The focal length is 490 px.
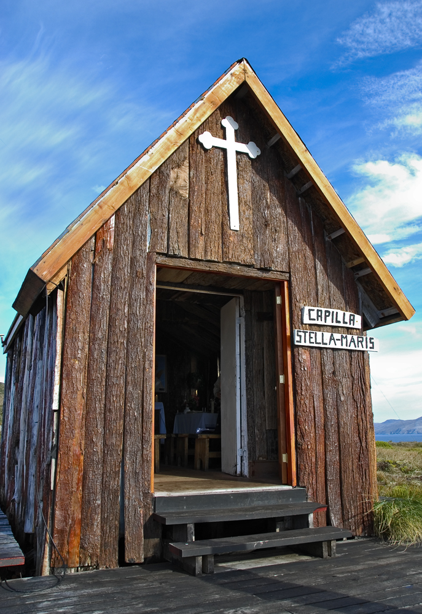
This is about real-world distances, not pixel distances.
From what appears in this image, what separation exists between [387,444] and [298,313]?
52.1 ft

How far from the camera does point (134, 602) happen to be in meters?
3.40

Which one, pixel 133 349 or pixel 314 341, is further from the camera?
pixel 314 341

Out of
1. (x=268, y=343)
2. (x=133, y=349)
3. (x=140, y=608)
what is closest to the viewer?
(x=140, y=608)

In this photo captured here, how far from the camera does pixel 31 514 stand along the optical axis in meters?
4.88

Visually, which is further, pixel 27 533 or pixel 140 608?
pixel 27 533

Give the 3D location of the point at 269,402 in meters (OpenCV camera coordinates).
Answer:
(0.78, 1.28, 6.59)

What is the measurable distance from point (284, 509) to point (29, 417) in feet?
10.4

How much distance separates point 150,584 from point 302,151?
463cm

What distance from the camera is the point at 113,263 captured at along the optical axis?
4949 millimetres

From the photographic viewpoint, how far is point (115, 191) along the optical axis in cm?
490

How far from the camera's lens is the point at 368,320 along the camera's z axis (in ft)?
20.9

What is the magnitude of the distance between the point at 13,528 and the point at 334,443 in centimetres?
400

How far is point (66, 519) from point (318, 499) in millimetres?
2699

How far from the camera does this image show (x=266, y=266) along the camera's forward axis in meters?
5.70

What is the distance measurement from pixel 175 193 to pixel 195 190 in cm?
24

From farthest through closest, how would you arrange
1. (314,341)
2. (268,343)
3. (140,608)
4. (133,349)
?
1. (268,343)
2. (314,341)
3. (133,349)
4. (140,608)

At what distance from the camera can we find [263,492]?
5.09m

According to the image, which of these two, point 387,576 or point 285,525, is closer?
point 387,576

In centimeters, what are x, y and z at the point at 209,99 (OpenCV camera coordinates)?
(-2, -233, 554)

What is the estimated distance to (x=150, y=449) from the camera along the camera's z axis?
4.71 meters

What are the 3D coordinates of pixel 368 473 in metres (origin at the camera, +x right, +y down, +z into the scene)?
(1.83, 1.93, 5.73)

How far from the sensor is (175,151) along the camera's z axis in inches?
217
